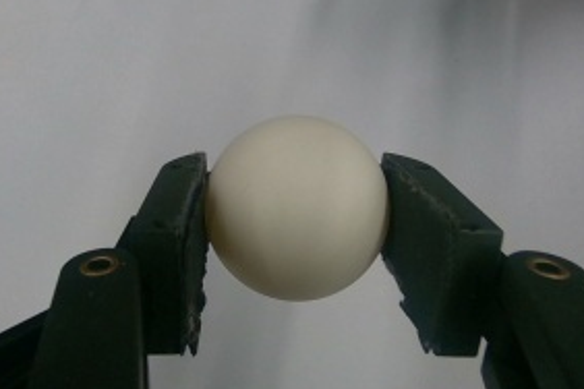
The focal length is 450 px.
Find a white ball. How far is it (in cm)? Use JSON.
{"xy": [295, 195], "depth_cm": 7.7}
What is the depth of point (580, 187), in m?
0.233
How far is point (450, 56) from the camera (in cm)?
27.8
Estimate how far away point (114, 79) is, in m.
0.323
